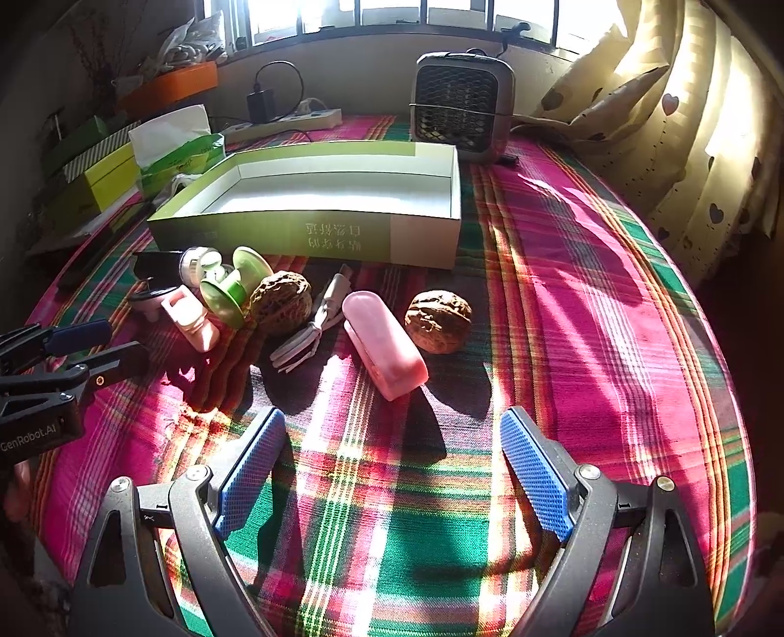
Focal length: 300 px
Is the walnut at 436,317 too wide for a parallel gripper with a 4.8 cm stroke?
[A] No
[B] Yes
[A]
Using the box at 336,200 as the origin, is the walnut at 436,317 up or down along the image's vertical axis?
[A] up
[B] down
[B]
To get to the pink case at 393,361, which way along the depth axis does the box at 336,200 move, closer to the camera or farther from it?
[A] closer
[B] farther
[A]
Relative to the pink case at 393,361, is the box at 336,200 up or down in the image?
[A] up
[B] down
[A]
